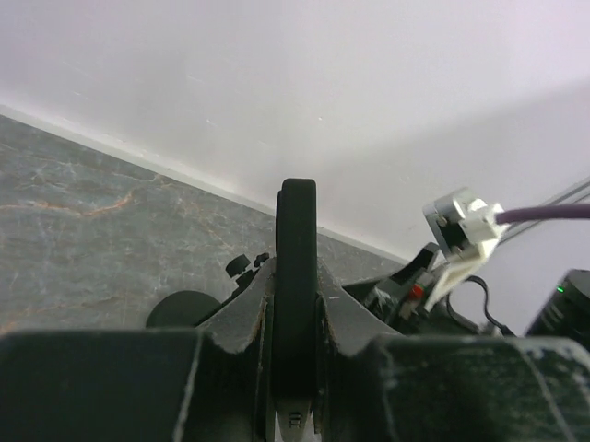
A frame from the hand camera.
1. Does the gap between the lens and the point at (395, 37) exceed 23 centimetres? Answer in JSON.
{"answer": true}
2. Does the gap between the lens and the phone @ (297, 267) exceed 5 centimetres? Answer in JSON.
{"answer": true}
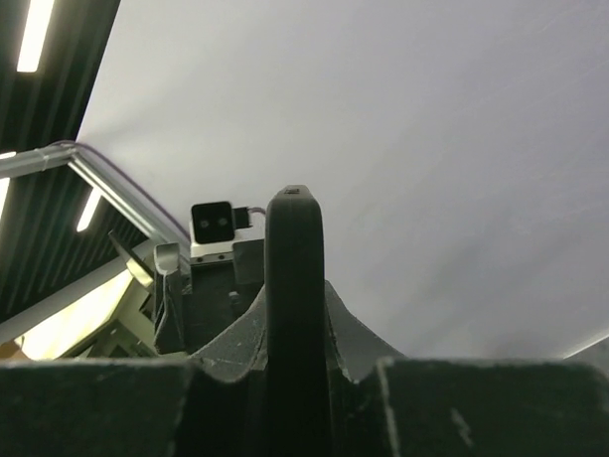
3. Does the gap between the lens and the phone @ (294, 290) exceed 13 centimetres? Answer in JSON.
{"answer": false}
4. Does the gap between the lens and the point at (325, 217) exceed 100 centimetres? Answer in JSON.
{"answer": false}
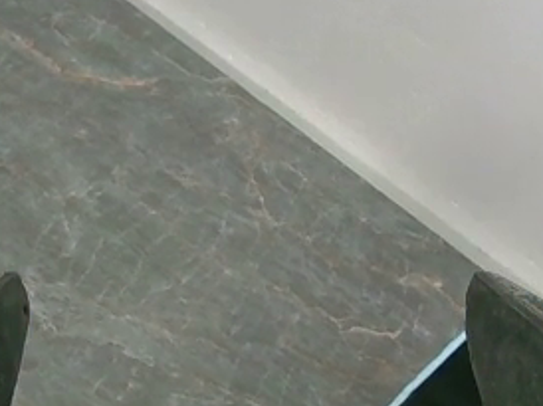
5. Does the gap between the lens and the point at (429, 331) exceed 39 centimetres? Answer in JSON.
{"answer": true}
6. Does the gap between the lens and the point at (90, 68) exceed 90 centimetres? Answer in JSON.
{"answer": false}
